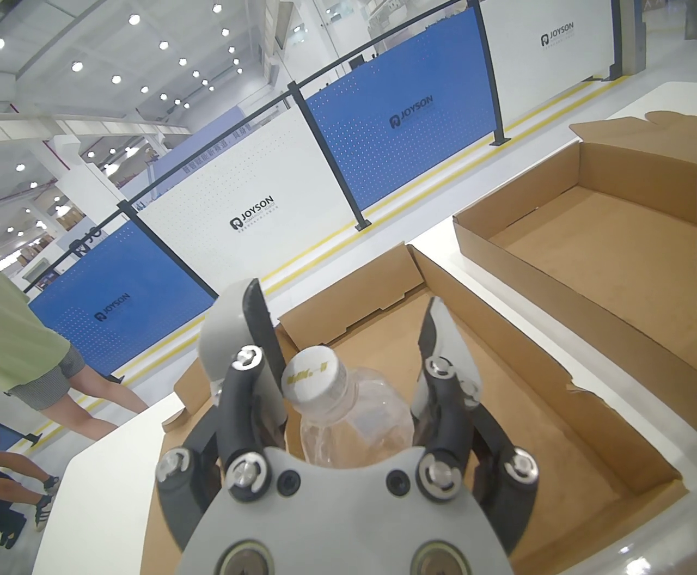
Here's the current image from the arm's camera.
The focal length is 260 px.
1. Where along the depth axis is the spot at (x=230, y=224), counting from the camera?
7.0 ft
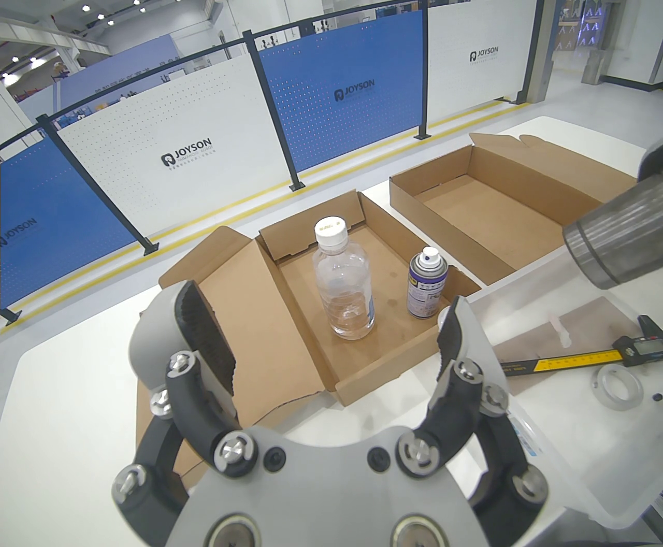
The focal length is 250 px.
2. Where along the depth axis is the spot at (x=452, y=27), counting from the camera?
6.6 ft
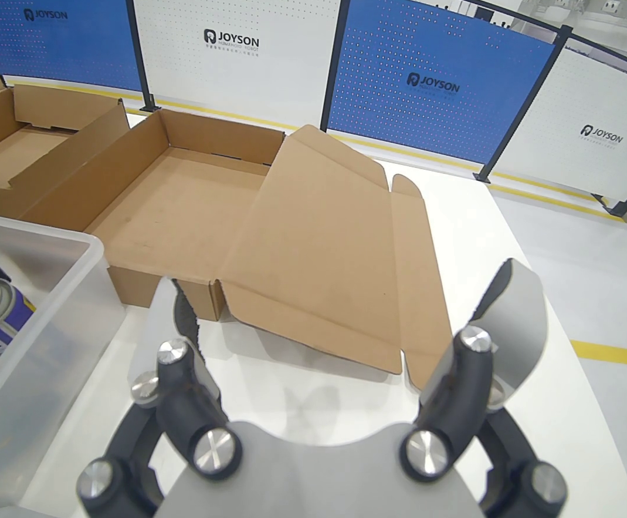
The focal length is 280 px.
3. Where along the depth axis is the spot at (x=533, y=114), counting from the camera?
6.7 ft
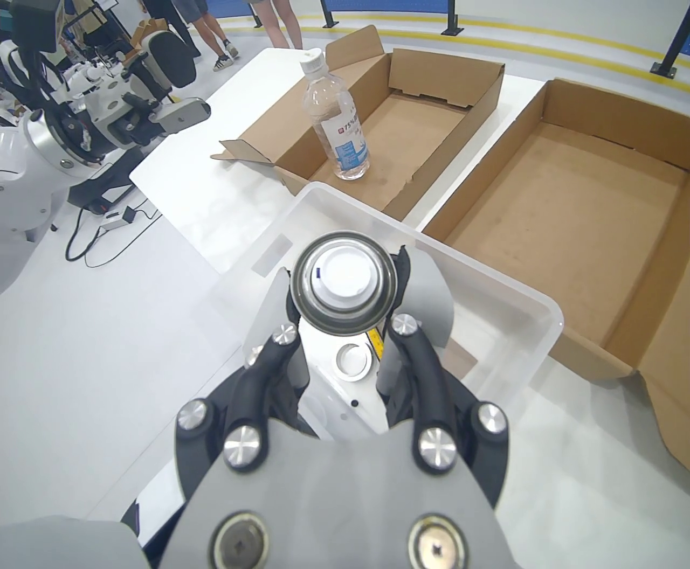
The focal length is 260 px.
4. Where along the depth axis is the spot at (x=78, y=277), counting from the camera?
6.0 ft
